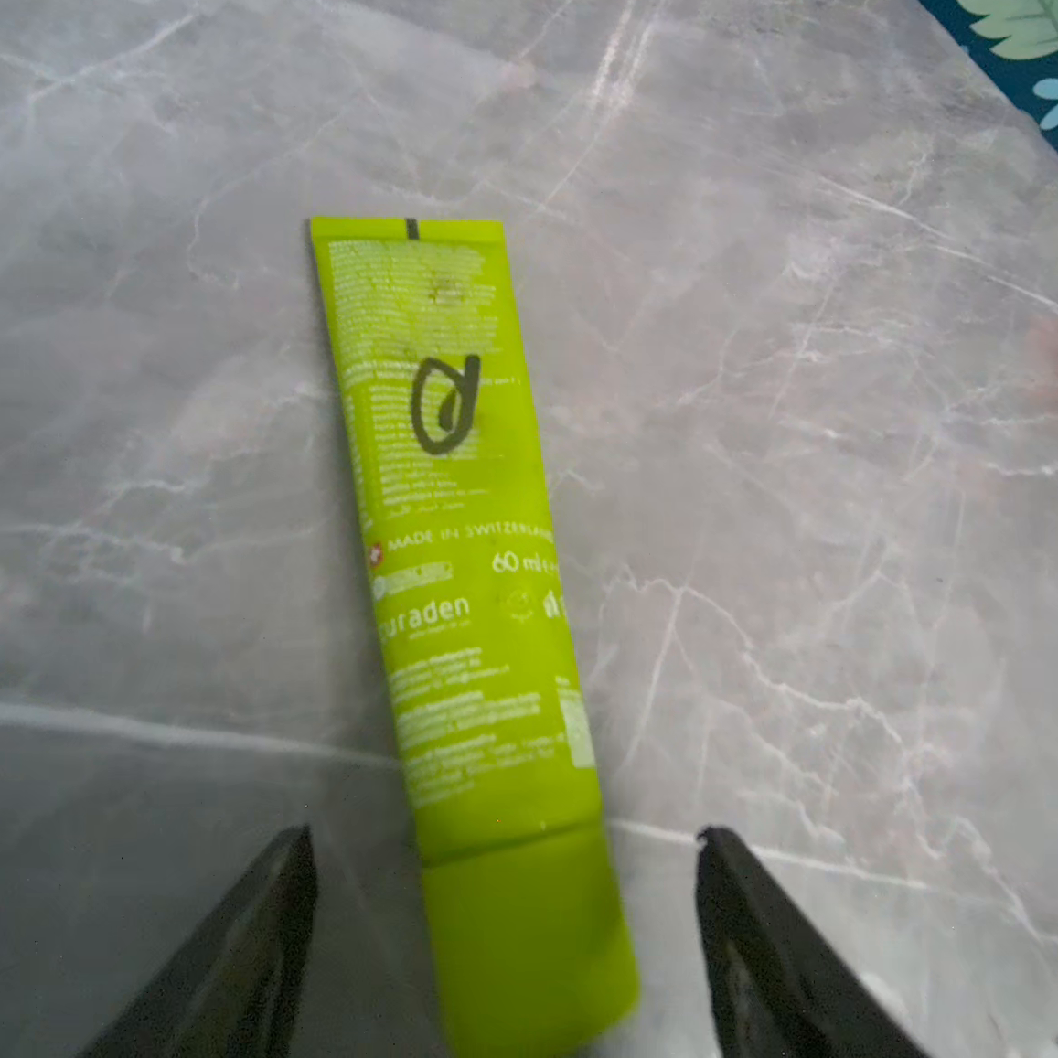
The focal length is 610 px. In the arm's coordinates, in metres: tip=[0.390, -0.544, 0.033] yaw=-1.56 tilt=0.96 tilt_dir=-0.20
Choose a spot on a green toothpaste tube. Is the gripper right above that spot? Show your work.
Green toothpaste tube: at (464, 530)
Spot straight below the gripper: (524, 857)
Offset right in the picture ≈ -0.014 m
Offset up in the picture ≈ 0.045 m
Picture right, in the arm's axes = (cos(yaw), sin(yaw)) = (cos(-1.56), sin(-1.56)) = (0.011, -1.000)
Picture up, in the arm's axes = (-sin(yaw), cos(yaw)) = (1.000, 0.011)
Move = offset right × picture right + offset up × picture up = -0.014 × (0.011, -1.000) + 0.045 × (1.000, 0.011) = (0.045, 0.014) m
Goal = tip + move = (0.390, -0.544) + (0.045, 0.014) = (0.435, -0.530) m
Length of the move = √(0.045² + 0.014²) = 0.047 m
Lined up (within 0.02 m)? 0.047 ≥ 0.02, so no
